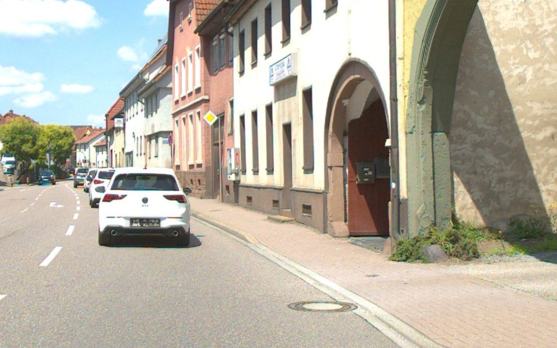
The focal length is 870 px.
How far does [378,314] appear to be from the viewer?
9041 millimetres

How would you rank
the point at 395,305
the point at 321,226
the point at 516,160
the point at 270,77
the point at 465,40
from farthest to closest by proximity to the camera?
the point at 270,77
the point at 321,226
the point at 516,160
the point at 465,40
the point at 395,305

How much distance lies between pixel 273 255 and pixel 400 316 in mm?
6271

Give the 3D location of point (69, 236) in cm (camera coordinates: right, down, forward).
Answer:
(-441, 126, 1813)

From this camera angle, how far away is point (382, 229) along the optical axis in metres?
18.0

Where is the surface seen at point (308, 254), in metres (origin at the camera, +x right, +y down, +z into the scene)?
(0.51, 1.30, 14.79)

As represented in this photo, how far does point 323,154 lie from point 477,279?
311 inches

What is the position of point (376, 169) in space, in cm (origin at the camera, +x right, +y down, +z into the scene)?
(201, -9, 1798)

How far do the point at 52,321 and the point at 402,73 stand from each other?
7.27 m

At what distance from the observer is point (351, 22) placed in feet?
52.7

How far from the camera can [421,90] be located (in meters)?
13.2

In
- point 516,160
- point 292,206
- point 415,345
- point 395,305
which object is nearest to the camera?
point 415,345

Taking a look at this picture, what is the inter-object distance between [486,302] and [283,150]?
1323 cm

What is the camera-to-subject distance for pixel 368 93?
17.4m

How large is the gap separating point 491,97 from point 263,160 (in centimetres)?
1171

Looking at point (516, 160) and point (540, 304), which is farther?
point (516, 160)

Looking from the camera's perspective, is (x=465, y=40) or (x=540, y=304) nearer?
(x=540, y=304)

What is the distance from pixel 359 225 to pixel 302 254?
334cm

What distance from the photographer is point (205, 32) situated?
117 feet

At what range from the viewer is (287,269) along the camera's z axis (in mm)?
12755

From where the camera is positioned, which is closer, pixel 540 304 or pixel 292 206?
pixel 540 304

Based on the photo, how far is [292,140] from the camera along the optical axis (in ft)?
72.0

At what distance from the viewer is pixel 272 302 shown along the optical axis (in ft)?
32.1
